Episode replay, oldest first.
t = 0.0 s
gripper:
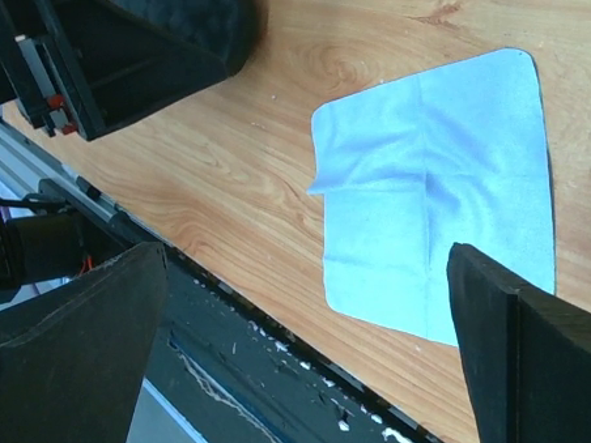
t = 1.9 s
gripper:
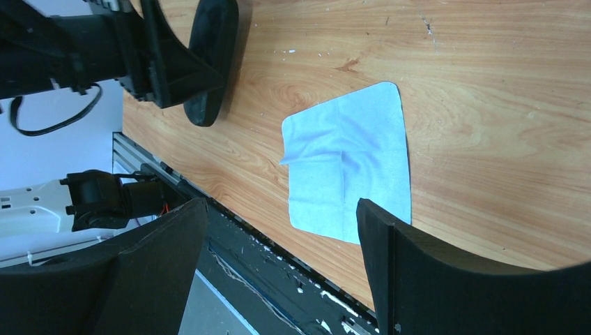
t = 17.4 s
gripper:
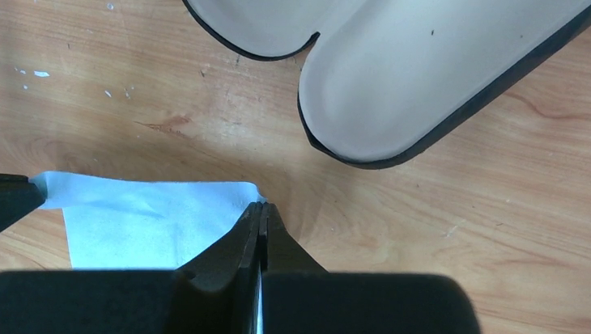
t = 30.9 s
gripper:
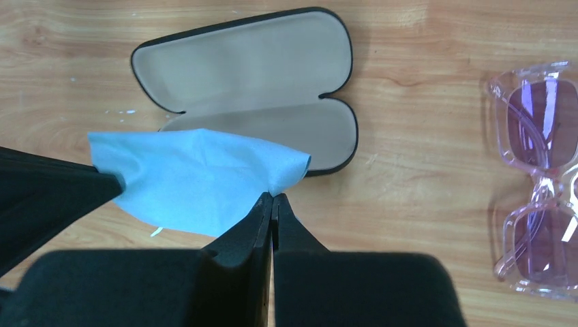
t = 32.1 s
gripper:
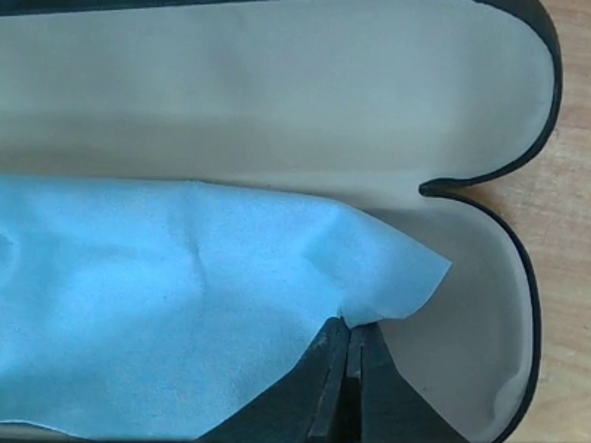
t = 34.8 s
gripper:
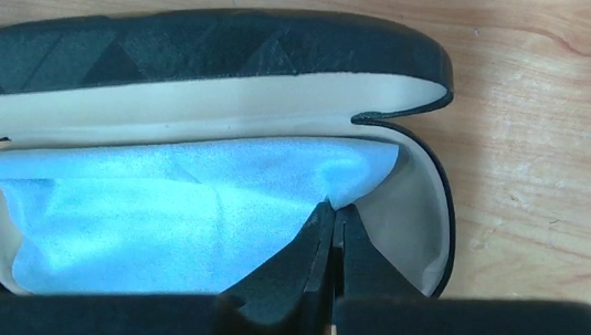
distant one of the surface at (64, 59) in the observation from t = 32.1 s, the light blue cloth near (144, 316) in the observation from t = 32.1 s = The light blue cloth near (144, 316) in the observation from t = 32.1 s
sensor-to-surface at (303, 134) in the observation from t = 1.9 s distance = 30.5 cm
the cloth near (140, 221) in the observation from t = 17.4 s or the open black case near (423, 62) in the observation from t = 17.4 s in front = The open black case
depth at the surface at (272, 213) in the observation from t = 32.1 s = 14.5 cm
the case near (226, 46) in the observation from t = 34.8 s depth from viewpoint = 9.9 cm
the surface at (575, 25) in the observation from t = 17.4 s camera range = 9.4 cm
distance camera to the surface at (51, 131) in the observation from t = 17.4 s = 17.8 cm
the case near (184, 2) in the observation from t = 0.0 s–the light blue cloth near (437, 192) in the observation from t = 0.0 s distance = 20.7 cm
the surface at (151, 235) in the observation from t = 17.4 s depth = 18.9 cm
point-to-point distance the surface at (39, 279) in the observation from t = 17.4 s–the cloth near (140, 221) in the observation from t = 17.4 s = 16.8 cm
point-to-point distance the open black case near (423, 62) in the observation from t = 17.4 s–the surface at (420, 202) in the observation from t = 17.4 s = 6.2 cm
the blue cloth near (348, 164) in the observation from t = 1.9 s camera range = 27.0 cm
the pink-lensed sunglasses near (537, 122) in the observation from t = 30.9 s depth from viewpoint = 19.0 cm
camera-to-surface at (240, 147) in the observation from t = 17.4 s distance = 16.5 cm
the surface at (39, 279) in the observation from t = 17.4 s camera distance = 3.2 cm
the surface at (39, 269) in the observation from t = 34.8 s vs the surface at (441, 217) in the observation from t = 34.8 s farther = The surface at (39, 269) in the observation from t = 34.8 s
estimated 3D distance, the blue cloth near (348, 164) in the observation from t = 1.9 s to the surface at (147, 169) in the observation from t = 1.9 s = 46.3 cm
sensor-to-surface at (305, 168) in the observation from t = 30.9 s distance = 13.2 cm
